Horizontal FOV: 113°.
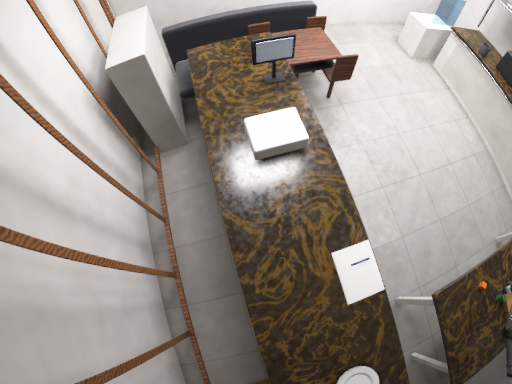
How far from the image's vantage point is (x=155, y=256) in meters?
2.52

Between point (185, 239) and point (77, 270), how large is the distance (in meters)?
1.38

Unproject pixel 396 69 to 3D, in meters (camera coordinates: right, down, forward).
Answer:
(2.203, -1.921, 3.365)

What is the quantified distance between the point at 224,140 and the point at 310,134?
0.65m

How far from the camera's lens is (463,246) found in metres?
2.39

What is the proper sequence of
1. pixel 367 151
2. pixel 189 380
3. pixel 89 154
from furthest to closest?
1. pixel 367 151
2. pixel 189 380
3. pixel 89 154

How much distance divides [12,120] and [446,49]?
516.3cm

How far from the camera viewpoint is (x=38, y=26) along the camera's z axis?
3.491 feet

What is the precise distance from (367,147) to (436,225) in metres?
1.25

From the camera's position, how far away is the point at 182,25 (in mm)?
2444

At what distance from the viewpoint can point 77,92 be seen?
1.63m

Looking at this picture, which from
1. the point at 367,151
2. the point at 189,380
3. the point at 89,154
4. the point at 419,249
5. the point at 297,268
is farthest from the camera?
the point at 367,151

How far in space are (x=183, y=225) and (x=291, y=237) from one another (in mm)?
1386

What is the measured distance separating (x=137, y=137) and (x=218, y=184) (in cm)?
180.8

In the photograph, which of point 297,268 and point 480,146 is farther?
point 480,146

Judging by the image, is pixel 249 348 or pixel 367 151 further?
pixel 367 151

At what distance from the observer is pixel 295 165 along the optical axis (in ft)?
5.99

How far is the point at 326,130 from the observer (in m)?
2.97

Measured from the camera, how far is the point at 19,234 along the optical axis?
62.0cm

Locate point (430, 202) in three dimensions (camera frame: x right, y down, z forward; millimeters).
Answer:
(2064, 124, 2606)

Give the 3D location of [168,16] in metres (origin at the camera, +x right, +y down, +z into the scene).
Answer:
(-1.237, -2.480, 2.961)

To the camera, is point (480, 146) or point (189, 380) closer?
point (189, 380)

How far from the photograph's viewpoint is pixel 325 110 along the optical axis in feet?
10.10
